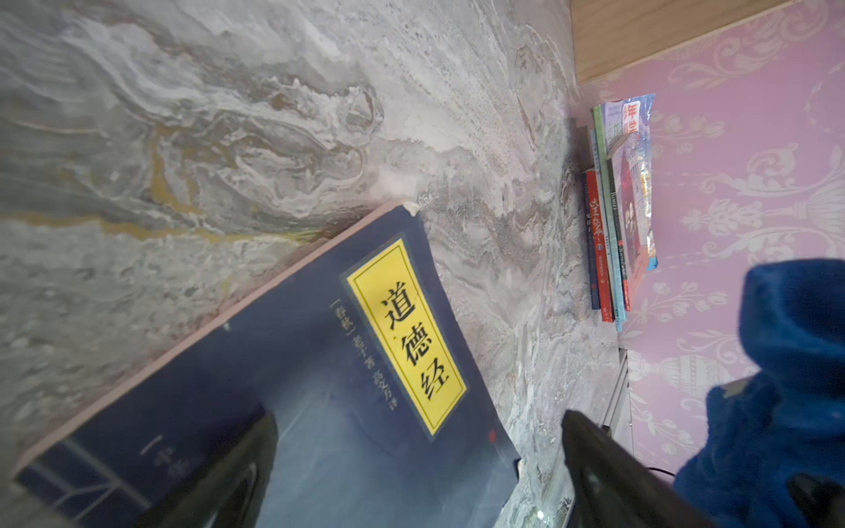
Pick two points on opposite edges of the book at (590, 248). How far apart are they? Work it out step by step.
Actual span ~ 18.1 cm
Edge pixels: (584, 174), (596, 309)
Apparent span = sqrt((596 - 584)**2 + (309 - 174)**2) = 136 px
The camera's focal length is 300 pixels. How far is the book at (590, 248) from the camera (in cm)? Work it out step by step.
Depth = focal length * actual span / apparent span = 300 * 18.1 / 136 = 39.9 cm
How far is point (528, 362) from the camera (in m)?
0.269
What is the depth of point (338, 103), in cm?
13.1
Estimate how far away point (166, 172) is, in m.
0.088
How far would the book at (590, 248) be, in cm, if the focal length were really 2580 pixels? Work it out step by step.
Depth = focal length * actual span / apparent span = 2580 * 18.1 / 136 = 343.4 cm
